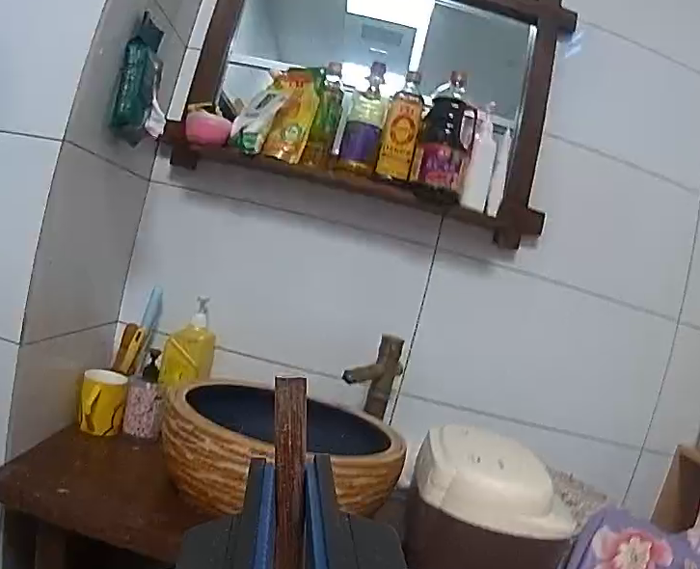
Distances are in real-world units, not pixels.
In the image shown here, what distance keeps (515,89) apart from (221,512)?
0.995 metres

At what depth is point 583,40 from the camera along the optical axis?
3.865ft

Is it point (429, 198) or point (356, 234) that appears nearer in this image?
point (429, 198)

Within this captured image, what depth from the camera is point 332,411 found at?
105.4cm

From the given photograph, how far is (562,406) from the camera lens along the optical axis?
1190 millimetres

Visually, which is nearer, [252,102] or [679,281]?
[252,102]

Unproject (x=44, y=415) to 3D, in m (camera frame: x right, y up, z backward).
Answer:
(-0.501, -0.212, -0.867)

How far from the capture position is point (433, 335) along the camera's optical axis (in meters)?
1.175

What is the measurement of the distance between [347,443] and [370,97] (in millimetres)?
636

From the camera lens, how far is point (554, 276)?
3.882ft

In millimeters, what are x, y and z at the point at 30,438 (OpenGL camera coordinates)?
(-507, -242, -822)

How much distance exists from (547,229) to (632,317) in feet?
0.910

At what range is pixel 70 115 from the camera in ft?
2.445

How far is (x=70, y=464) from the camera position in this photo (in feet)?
2.688

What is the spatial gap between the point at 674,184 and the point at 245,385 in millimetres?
1028

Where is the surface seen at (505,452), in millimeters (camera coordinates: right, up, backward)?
(230, -240, -816)

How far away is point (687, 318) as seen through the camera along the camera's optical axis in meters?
1.198

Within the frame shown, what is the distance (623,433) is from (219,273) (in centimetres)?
94.3

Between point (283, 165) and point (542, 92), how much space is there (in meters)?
0.559

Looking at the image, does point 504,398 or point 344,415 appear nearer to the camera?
point 344,415

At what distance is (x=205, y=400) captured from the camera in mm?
968
